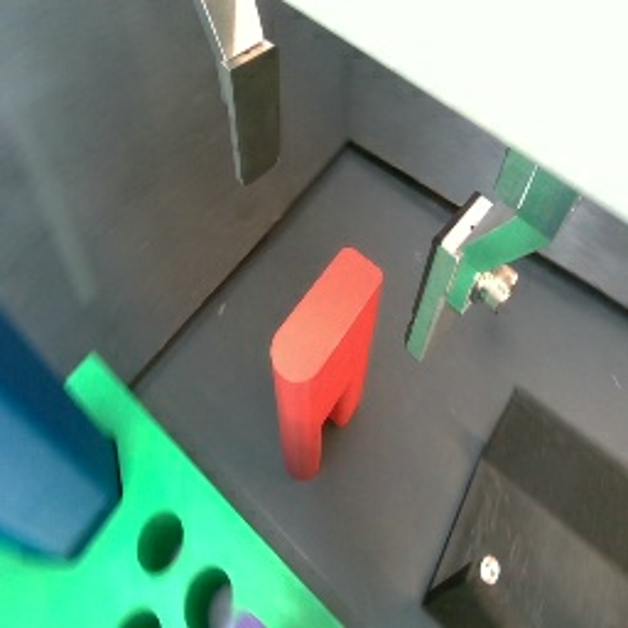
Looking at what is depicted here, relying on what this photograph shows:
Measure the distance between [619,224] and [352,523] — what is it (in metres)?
0.259

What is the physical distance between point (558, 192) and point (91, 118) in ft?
0.874

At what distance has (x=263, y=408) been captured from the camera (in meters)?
0.264

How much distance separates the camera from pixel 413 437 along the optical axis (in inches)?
10.01

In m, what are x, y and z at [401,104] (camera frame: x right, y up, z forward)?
(0.087, 0.148, 0.354)

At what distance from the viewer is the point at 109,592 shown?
0.563 feet

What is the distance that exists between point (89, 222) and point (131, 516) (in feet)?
0.478

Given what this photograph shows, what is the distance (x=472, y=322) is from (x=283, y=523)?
0.179 m

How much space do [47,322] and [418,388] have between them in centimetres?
24.4

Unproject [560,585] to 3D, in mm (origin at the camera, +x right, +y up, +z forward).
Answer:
(139, -111, 209)

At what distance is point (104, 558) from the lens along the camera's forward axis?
0.178 metres

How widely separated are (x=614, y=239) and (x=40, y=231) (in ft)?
1.308

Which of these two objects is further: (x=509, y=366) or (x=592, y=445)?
(x=509, y=366)

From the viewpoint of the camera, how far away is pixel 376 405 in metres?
0.264

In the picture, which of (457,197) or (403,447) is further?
(457,197)

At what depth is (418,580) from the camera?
217 millimetres

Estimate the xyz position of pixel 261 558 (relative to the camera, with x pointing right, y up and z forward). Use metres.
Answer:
(-0.021, -0.084, 0.177)

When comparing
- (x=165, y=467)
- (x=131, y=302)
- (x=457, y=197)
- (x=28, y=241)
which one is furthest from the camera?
(x=457, y=197)

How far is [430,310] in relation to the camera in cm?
12.2

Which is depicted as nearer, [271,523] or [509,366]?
[271,523]

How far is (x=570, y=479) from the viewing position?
0.218 m

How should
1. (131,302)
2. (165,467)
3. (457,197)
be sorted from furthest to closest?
(457,197), (131,302), (165,467)

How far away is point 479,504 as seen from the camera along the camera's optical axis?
0.228 metres
